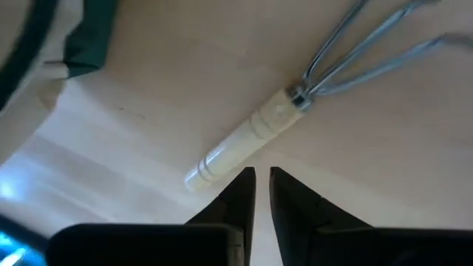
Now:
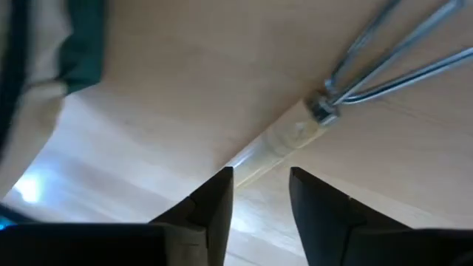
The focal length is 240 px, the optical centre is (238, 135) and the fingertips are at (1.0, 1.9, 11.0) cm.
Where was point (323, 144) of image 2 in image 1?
[299, 131]
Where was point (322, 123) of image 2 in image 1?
[300, 108]
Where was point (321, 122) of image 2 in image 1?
[298, 107]
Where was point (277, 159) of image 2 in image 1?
[259, 141]
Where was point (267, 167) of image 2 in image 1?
[249, 151]
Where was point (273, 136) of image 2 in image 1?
[257, 119]
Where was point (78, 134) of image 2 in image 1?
[73, 124]
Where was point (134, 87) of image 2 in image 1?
[134, 76]
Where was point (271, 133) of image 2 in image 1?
[255, 117]
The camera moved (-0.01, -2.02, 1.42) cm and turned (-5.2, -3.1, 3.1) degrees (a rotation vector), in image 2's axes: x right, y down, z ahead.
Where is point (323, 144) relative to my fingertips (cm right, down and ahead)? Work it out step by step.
Same point in image 1: (299, 131)
Lens distortion: small
Without the rotation = (299, 131) rotated by (5.2, 3.1, -3.1) degrees = (313, 105)
Disparity in y = 105 - 144 = -39 px
Pixels from centre = 105 - 135 = -30 px
Depth = (focal length * move down - pixels from centre * move ahead) / disparity = (240 * (-2.02) - (-30) * 1.42) / (-39) = (-484.8 - (-42.6)) / (-39) = -442.2 / (-39) = 11.3 cm
Right of the camera = (x - centre x) * depth / focal length = (323 - 238) * 11.3 / 240 = 4.0 cm
Down from the camera = (y - centre y) * depth / focal length = (144 - 135) * 11.3 / 240 = 0.4 cm
Offset = (right, down, depth) - fingertips = (4.0, 0.4, 11.3) - (1.0, 1.9, 11.0) = (3.0, -1.5, 0.3) cm
Would the fingertips close on that exact spot? maybe
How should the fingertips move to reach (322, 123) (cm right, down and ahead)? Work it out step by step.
Same point in image 1: (300, 108)
Lens distortion: small
Without the rotation = (300, 108) rotated by (5.2, 3.1, -3.1) degrees = (313, 81)
Disparity in y = 81 - 123 = -42 px
Pixels from centre = 81 - 135 = -54 px
Depth = (focal length * move down - pixels from centre * move ahead) / disparity = (240 * (-2.02) - (-54) * 1.42) / (-42) = (-484.8 - (-76.68)) / (-42) = -408.12 / (-42) = 9.7 cm
Right of the camera = (x - centre x) * depth / focal length = (322 - 238) * 9.7 / 240 = 3.4 cm
Down from the camera = (y - centre y) * depth / focal length = (123 - 135) * 9.7 / 240 = -0.5 cm
Offset = (right, down, depth) - fingertips = (3.4, -0.5, 9.7) - (1.0, 1.9, 11.0) = (2.4, -2.4, -1.3) cm
Would the fingertips close on that exact spot? no
